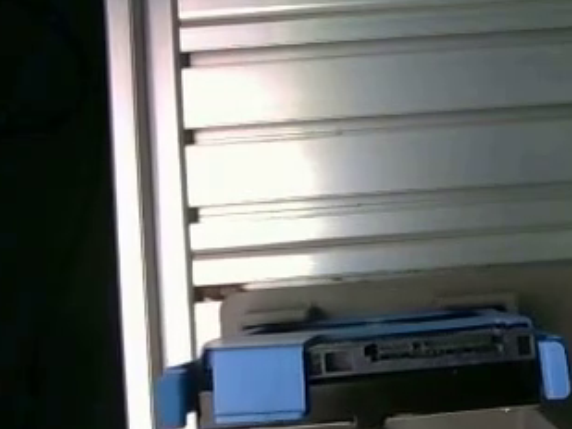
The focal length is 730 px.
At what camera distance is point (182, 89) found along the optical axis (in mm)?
388

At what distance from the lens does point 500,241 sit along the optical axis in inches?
14.13

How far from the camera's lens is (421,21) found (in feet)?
1.220

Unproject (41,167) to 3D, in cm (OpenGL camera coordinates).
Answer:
(-39.2, 7.6, -126.9)

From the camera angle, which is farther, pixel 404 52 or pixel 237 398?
pixel 404 52

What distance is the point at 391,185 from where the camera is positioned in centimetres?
36.8

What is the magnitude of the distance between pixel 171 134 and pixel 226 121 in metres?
0.029

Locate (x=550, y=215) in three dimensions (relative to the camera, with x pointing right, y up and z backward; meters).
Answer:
(0.134, 0.000, -0.356)

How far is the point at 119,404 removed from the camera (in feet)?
4.016

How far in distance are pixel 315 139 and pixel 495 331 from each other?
0.187m

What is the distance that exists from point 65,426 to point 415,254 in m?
1.015

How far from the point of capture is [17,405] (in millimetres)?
1245

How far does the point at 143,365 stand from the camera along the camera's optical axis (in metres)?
0.379

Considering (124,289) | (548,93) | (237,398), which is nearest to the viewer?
(237,398)

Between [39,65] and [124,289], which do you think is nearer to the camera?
[124,289]

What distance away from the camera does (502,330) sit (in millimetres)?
210

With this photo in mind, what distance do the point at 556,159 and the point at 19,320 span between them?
3.530 feet
